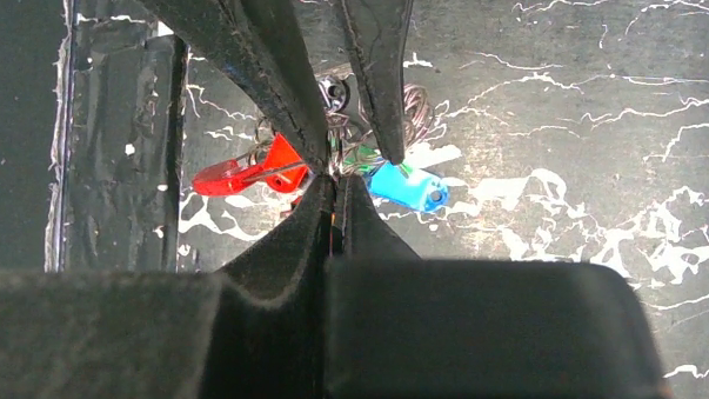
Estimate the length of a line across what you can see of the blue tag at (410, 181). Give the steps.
Actual size ≈ 2.1 cm
Edge pixels: (402, 205), (416, 169)
Size in the image = √((416 − 402)² + (205 − 169)²) = 39 px
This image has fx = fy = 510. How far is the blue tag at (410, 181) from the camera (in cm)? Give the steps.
Distance = focal length × actual size / size in the image = 510 × 2.1 / 39 = 27.5 cm
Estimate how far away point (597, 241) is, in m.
0.274
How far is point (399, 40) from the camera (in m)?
0.106
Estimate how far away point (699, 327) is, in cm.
26.9
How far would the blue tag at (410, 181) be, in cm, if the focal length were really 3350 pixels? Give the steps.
Distance = focal length × actual size / size in the image = 3350 × 2.1 / 39 = 180.4 cm
